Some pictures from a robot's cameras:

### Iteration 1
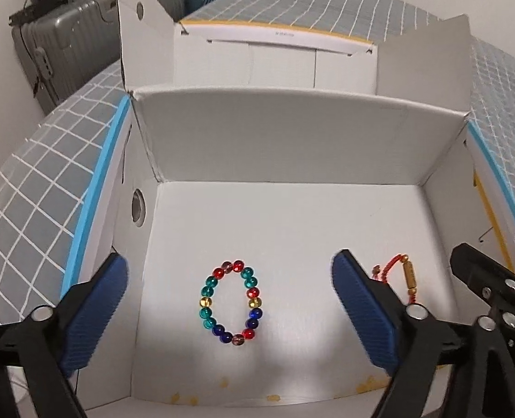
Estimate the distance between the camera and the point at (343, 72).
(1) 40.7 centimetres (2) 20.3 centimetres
1

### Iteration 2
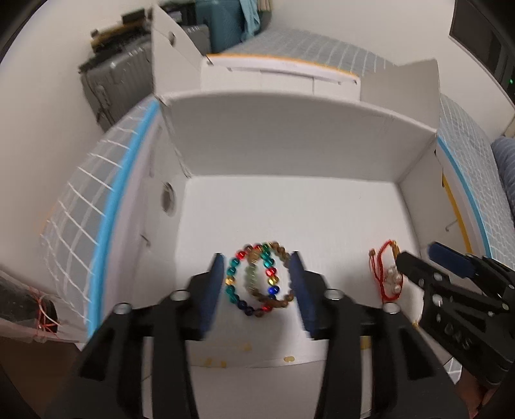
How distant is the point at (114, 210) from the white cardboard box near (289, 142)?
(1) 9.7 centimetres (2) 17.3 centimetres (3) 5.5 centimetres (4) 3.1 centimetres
2

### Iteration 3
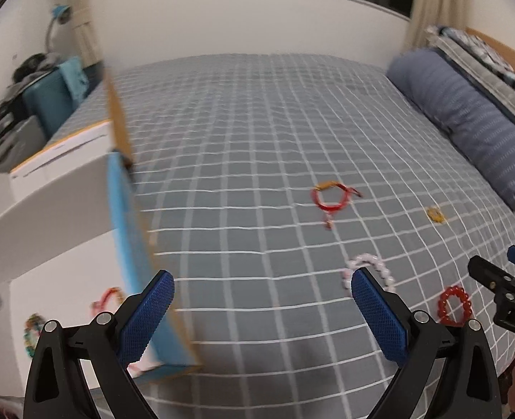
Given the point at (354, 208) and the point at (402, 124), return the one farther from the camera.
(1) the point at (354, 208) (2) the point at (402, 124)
2
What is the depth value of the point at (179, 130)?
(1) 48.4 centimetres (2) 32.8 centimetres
1
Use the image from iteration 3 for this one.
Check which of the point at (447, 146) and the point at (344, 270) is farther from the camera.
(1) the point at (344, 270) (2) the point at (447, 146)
2

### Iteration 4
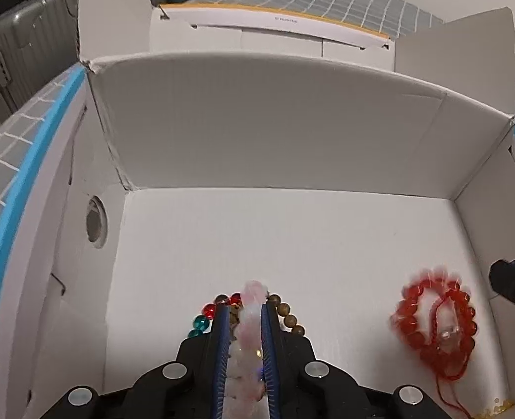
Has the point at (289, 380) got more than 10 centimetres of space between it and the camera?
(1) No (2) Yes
1
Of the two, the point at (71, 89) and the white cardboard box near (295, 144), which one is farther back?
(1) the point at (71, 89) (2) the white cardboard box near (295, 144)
2
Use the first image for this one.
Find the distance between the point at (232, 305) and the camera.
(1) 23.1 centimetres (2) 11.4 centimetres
1
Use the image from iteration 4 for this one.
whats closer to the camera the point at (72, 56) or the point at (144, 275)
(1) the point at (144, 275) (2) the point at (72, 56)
1
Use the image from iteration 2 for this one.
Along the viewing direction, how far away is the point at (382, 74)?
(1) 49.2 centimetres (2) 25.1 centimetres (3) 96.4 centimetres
2
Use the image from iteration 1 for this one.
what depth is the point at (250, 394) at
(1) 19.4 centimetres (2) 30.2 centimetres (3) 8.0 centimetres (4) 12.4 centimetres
1
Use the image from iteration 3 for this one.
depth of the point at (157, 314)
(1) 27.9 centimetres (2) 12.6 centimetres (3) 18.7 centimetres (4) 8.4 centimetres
4
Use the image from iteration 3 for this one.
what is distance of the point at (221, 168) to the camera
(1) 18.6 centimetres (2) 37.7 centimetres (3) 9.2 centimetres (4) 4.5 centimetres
2
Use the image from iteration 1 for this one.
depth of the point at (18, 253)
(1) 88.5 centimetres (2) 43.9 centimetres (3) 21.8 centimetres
3
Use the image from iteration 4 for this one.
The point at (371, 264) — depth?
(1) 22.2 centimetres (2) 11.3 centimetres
1
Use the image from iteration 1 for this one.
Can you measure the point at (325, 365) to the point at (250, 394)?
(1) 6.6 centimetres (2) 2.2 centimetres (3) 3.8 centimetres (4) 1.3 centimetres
1
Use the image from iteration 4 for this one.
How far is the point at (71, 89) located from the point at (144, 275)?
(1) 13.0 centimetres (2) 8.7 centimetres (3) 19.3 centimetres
1
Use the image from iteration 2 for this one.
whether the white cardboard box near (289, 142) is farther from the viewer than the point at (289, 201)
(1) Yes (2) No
2
